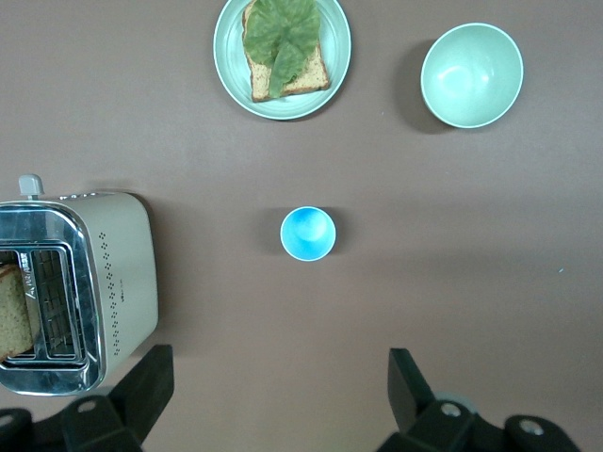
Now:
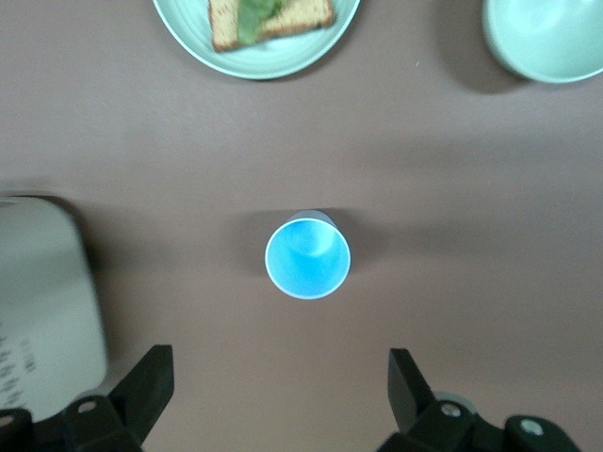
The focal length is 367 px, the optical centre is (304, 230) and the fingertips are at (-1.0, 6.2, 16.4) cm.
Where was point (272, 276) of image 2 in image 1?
[285, 242]
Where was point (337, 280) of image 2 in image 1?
[326, 246]
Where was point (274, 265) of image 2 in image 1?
[286, 238]
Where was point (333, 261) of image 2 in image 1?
[324, 237]
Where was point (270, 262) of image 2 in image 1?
[284, 235]
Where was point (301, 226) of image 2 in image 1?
[305, 212]
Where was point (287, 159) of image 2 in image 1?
[296, 173]
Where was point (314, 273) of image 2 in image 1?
[311, 244]
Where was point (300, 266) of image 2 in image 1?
[302, 239]
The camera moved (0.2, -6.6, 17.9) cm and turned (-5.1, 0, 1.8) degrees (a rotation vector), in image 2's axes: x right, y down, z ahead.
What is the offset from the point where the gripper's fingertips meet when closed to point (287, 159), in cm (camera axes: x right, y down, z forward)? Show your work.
Same point in image 1: (296, 173)
Lens distortion: small
With the camera's turn undone = (296, 173) rotated by (5.1, 0, -1.8) degrees = (294, 139)
Disparity in y = 139 − 159 = -20 px
Pixels from centre = 139 − 230 = -91 px
Depth = (focal length × move down − pixels from centre × move ahead) ÷ disparity = (367 × (-6.6) − (-91) × 17.9) ÷ (-20) = (-2422.2 − (-1628.9)) ÷ (-20) = -793.3 ÷ (-20) = 39.7 cm
Right of the camera = (x − centre x) × depth ÷ focal length = (287 − 304) × 39.7 ÷ 367 = -1.8 cm
Down from the camera = (y − centre y) × depth ÷ focal length = (159 − 230) × 39.7 ÷ 367 = -7.7 cm
From the fingertips = (right, down, depth) − fingertips = (-1.8, -7.7, 39.7) − (-1.0, 6.2, 16.4) = (-0.8, -13.9, 23.3) cm
Between the fingers? no
